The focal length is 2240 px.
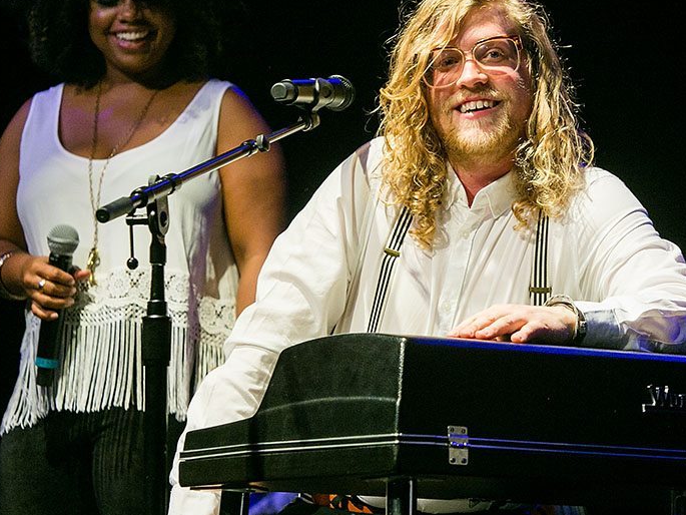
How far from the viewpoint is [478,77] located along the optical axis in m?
5.02

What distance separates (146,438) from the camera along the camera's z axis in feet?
19.0

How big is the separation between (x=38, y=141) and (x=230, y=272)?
0.74 m

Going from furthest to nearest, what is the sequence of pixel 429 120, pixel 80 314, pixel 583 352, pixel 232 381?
pixel 80 314
pixel 429 120
pixel 232 381
pixel 583 352

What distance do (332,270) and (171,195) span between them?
182cm

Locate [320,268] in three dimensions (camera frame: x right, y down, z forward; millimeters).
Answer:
(-47, 22, 4766)

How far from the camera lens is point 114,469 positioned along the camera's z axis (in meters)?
5.97

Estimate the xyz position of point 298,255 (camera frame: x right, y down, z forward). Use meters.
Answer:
(-0.09, 0.00, 4.81)

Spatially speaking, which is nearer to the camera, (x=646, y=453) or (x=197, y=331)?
(x=646, y=453)

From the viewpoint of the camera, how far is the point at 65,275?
19.9 feet

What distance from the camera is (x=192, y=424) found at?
4.43 meters

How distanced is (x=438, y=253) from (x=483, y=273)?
5.3 inches

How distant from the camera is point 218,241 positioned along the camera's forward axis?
659 cm

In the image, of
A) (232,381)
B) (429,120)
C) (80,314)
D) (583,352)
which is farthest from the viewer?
(80,314)

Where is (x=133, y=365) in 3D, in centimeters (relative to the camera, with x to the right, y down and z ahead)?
(-57, 30, 615)

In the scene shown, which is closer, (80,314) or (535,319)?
(535,319)

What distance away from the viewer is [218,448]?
3.55 metres

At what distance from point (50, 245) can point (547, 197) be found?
1.82 m

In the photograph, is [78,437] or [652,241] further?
[78,437]

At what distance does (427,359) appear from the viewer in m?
2.91

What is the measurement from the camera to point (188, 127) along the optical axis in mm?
6706

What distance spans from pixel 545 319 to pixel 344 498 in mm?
948

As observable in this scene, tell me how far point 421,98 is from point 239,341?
94cm
